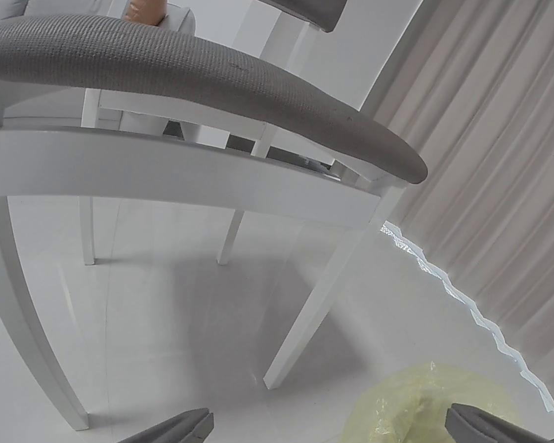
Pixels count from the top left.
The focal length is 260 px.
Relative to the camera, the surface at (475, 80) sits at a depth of 47 in.
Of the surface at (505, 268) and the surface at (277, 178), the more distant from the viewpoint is the surface at (505, 268).
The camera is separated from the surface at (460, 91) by 50 in.
